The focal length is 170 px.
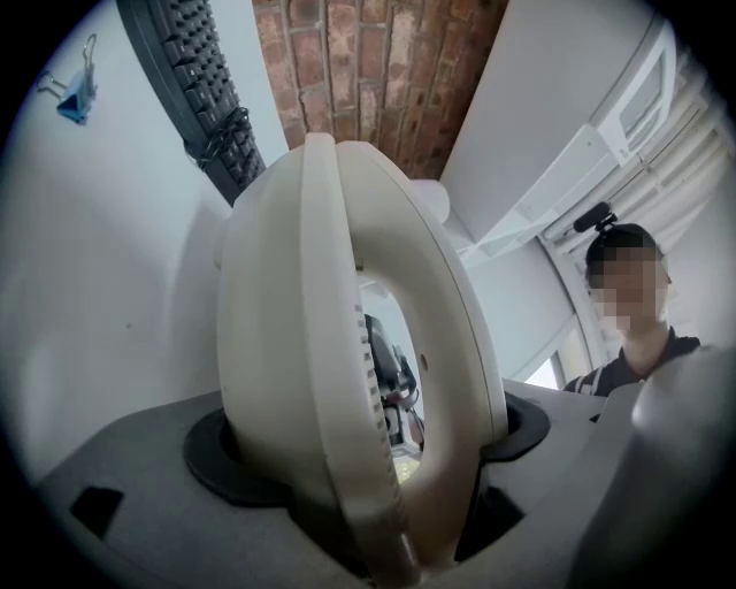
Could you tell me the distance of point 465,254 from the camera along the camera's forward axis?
51.5 cm

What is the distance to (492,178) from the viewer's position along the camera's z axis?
324 mm

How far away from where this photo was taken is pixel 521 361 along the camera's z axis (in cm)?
97.4

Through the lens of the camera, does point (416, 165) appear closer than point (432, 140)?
No

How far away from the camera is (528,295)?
1.115 meters

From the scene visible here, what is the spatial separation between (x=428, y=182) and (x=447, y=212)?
8.1cm

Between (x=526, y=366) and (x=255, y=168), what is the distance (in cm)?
165.5

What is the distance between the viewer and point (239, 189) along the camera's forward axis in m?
0.149

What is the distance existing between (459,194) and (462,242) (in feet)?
0.476

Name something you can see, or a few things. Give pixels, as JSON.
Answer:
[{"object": "telephone", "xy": [344, 344]}]

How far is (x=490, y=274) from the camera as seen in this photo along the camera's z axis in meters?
1.139

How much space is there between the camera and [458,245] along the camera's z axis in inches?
18.08

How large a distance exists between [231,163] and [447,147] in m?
0.596

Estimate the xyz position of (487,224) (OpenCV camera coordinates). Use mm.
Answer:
(308, -180, 401)

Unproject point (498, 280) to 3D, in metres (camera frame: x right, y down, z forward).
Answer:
(0.943, -0.089, 1.131)

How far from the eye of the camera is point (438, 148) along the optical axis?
437 millimetres
